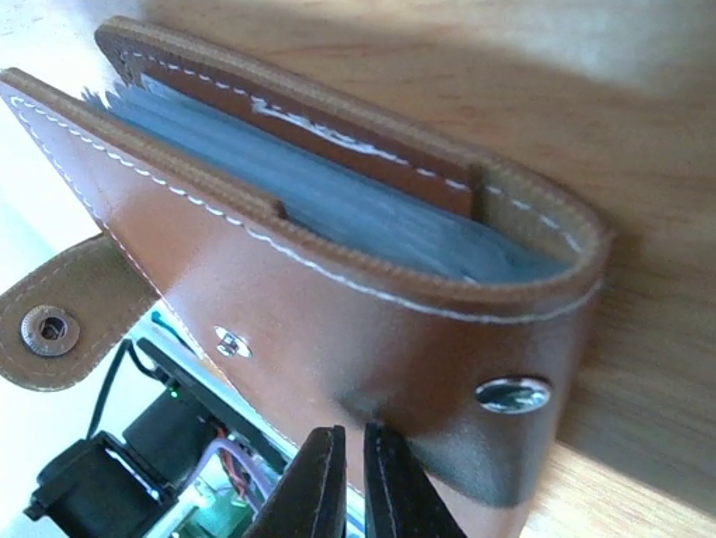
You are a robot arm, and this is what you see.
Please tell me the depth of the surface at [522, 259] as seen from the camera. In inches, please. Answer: 1.7 in
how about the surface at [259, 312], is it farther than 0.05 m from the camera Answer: yep
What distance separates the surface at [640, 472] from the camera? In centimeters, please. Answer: 6.9 cm
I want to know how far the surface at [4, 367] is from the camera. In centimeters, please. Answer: 9.2 cm
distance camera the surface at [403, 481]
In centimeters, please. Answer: 7.1 cm
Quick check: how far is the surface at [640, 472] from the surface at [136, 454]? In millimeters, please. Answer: 419 mm
